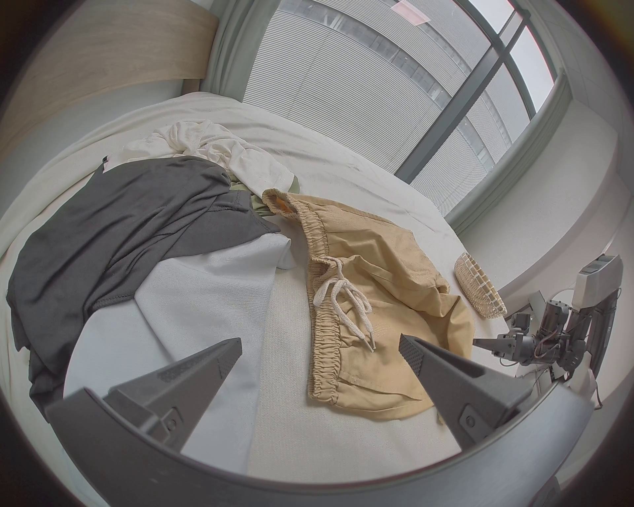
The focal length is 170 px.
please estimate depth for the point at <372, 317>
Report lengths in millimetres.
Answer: It's roughly 229 mm from the lens.
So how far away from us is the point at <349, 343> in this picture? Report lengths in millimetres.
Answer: Maybe 180 mm.
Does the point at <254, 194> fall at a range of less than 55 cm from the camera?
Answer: yes
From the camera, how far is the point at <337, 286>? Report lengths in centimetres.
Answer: Roughly 20 cm from the viewpoint.
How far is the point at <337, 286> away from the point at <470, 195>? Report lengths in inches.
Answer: They're about 78 in apart.
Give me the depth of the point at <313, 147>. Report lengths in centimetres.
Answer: The camera is 61 cm from the point at <313, 147>.
